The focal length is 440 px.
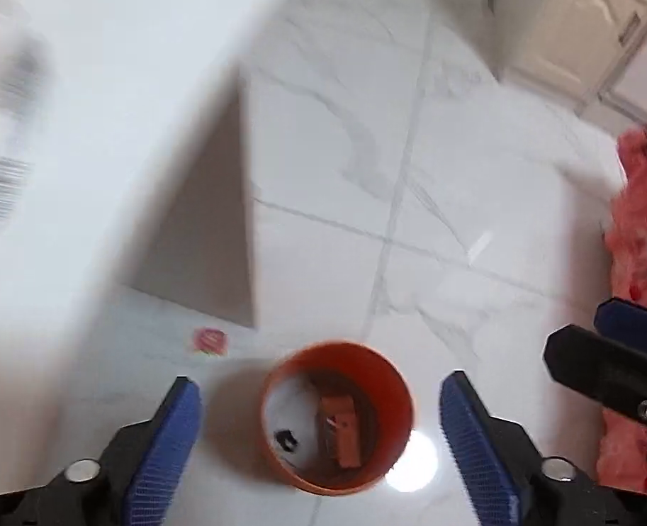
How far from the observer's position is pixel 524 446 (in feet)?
0.26

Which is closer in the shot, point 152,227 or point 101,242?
point 101,242

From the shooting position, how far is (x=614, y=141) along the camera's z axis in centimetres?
135.7

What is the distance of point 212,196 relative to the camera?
1.544 feet

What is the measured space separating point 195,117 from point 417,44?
1.46 metres

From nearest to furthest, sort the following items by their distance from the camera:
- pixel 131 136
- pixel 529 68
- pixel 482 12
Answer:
pixel 131 136 → pixel 529 68 → pixel 482 12

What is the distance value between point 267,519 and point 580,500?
80.3cm

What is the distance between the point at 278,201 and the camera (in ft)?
3.35

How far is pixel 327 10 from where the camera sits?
1430mm

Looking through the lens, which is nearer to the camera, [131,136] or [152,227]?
[131,136]

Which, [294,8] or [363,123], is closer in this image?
[363,123]

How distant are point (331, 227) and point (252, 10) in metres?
0.79

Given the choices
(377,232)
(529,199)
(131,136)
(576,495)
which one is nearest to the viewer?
(576,495)

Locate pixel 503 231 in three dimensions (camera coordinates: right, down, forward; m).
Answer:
(0.472, -0.085, 1.070)

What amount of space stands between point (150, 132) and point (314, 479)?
2.412 feet

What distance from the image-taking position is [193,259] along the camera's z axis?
0.64m

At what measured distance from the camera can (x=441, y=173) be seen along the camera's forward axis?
1.13 meters

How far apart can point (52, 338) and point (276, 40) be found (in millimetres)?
1405

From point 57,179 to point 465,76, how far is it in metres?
1.47

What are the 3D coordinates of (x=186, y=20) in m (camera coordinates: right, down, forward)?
(-0.077, -0.138, 0.210)

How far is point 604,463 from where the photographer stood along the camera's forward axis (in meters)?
0.73

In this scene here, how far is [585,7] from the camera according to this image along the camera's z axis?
987 mm

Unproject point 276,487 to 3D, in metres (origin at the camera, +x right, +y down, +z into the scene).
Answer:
(-0.089, 0.425, 0.745)
